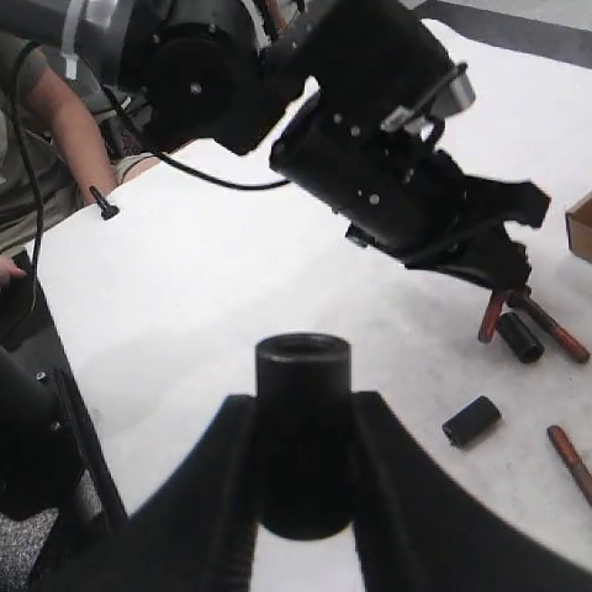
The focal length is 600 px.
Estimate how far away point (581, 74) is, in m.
0.627
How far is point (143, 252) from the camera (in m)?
0.679
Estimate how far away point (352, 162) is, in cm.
33.5
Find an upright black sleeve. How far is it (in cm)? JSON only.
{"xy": [301, 371], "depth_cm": 10.8}
